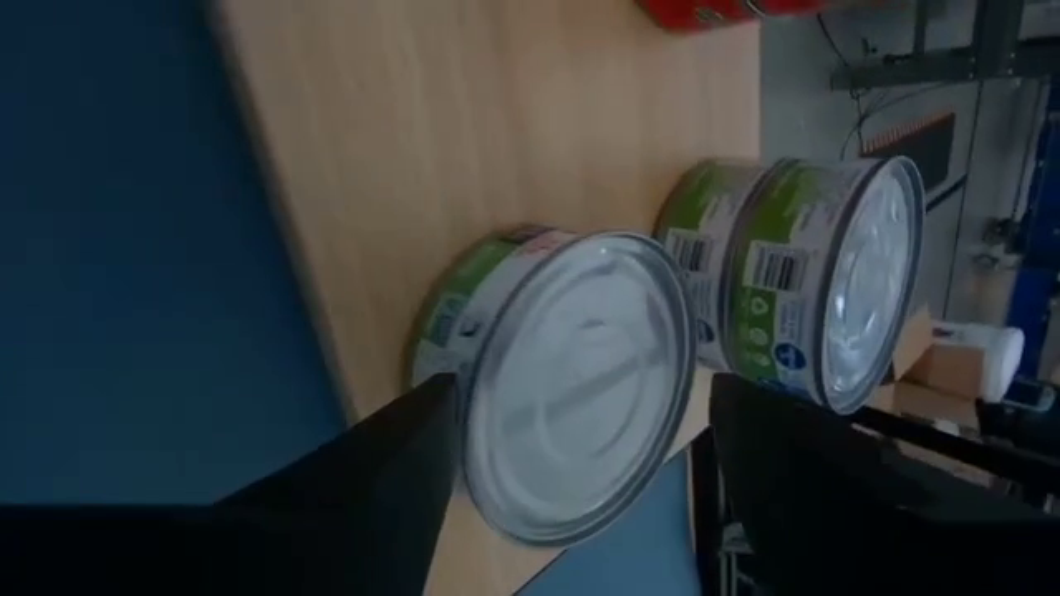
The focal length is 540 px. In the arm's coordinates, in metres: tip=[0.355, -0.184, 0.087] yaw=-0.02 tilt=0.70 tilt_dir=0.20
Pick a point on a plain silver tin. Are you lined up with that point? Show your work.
Plain silver tin: pixel (563, 381)
Spot straight below the gripper: (537, 370)
Gap right in the image: about 0.008 m
Gap up in the image: about -0.005 m
Image right, in the arm's axes = (cos(yaw), sin(yaw)) = (cos(-0.02), sin(-0.02)) = (1.000, -0.020)
Image up, in the arm's axes = (-sin(yaw), cos(yaw)) = (0.020, 1.000)
Move = gap right * image right + gap up * image up = 0.008 * (1.000, -0.020) + (-0.005) * (0.020, 1.000) = (0.008, -0.005) m
Goal = tip + move = (0.355, -0.184) + (0.008, -0.005) = (0.363, -0.189) m
Length of the move = sqrt(0.008^2 + (-0.005)^2) = 0.009 m
Lined up (within 0.02 m)? 0.009 < 0.02, so yes
